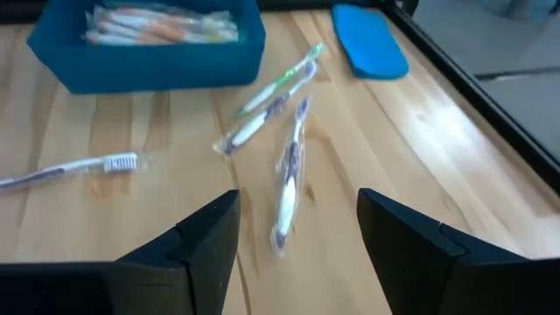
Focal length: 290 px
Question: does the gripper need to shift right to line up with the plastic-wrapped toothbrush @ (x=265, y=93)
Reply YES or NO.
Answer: NO

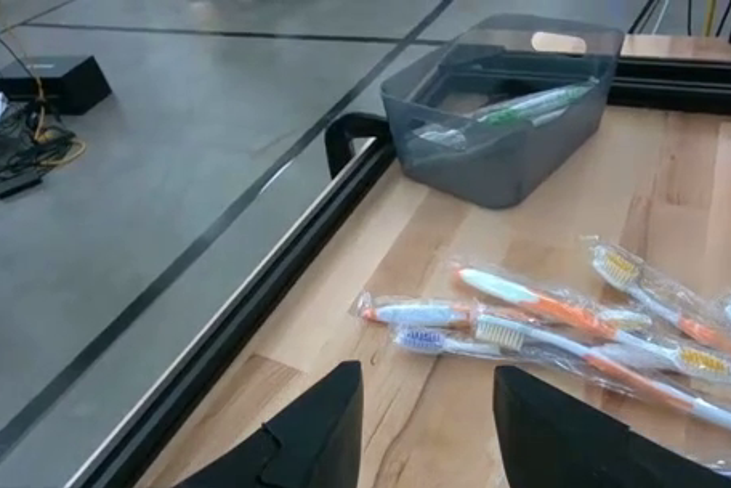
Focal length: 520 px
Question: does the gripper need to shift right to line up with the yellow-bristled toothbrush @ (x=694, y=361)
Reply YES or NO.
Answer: YES

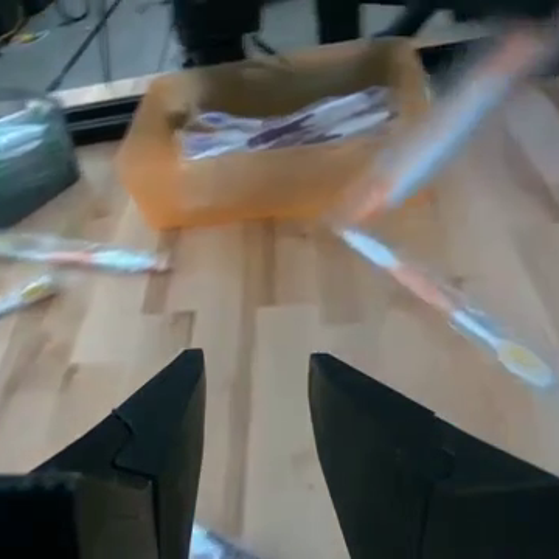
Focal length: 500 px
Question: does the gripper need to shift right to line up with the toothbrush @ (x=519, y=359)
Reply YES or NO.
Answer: YES

